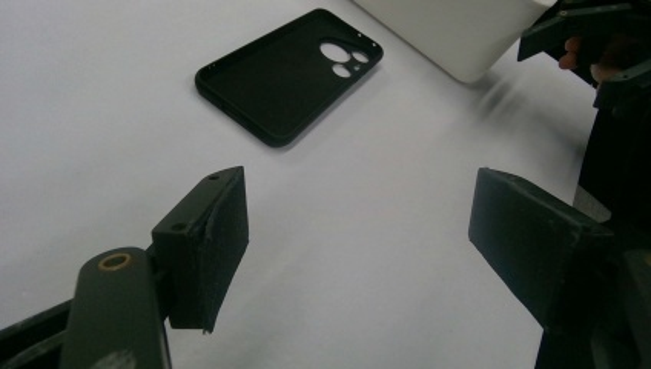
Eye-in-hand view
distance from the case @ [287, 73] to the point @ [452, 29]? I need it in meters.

0.172 metres.

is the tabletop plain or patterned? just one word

plain

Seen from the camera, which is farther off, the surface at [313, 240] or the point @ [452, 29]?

The point @ [452, 29].

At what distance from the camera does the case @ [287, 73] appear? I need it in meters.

0.258 metres.

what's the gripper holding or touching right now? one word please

nothing

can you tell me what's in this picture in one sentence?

a black phone case lies on a white surface in front of an open dark gripper, with part of a pale, round-cornered object at the top and some fingers by dark equipment at the upper right.

